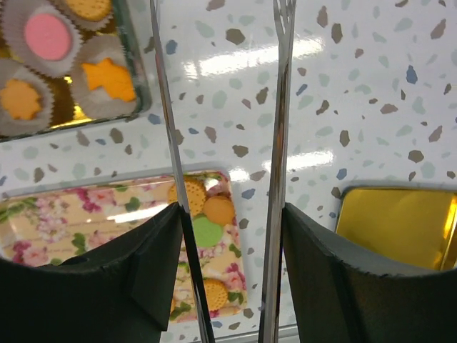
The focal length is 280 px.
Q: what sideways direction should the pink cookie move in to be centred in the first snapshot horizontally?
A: right
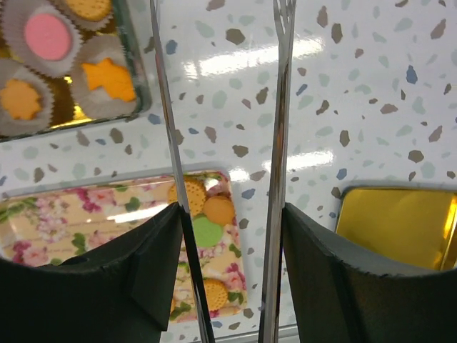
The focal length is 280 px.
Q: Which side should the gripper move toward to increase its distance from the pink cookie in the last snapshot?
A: right
